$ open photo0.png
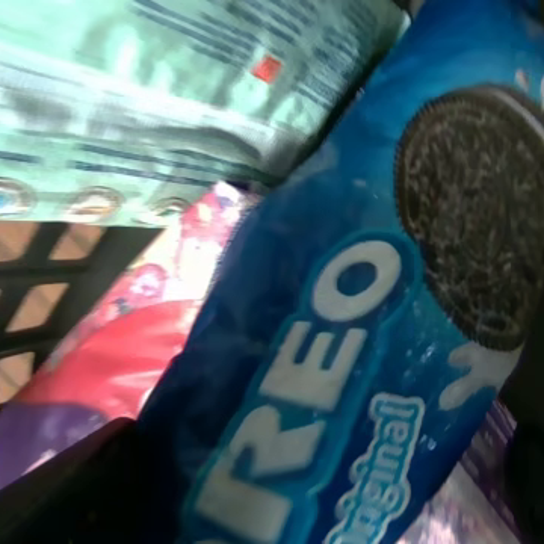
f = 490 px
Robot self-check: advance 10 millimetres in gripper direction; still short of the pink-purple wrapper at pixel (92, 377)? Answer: Yes
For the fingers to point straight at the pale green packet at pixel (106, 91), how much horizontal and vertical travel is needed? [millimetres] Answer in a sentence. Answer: Move 34 millimetres left and 64 millimetres up to align with the pale green packet at pixel (106, 91).
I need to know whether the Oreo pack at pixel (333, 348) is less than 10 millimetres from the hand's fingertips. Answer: No
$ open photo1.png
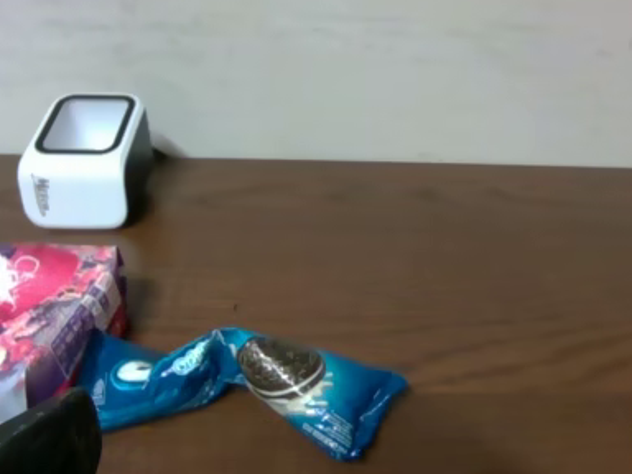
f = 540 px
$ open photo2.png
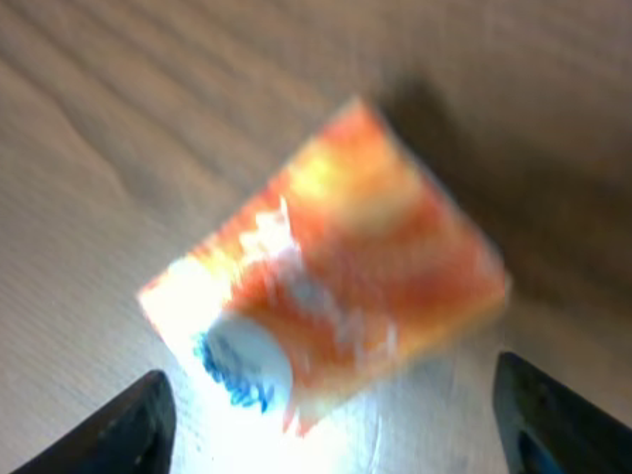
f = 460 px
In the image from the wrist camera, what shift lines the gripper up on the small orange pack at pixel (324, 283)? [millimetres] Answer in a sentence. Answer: Shift 1 millimetre right and 21 millimetres up.
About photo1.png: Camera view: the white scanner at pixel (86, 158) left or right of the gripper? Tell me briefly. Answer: Left, no doubt.
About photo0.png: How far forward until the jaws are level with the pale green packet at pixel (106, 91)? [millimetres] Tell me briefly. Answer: About 15 millimetres, forward only.
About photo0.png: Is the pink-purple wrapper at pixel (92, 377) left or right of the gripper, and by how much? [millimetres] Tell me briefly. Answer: Roughly 55 millimetres left.
